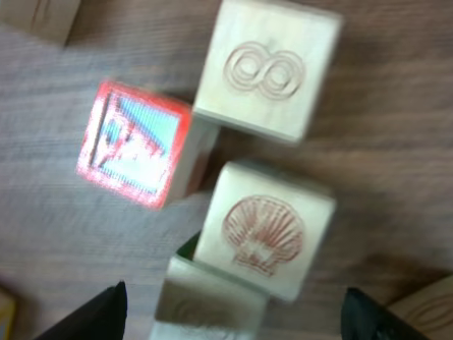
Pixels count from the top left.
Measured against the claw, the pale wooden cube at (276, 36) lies right.
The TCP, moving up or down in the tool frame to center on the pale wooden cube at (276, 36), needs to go 7 centimetres up.
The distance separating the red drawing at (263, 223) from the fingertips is 3 centimetres.
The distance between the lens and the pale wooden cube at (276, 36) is 8 centimetres.
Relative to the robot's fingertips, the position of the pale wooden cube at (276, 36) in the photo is higher.
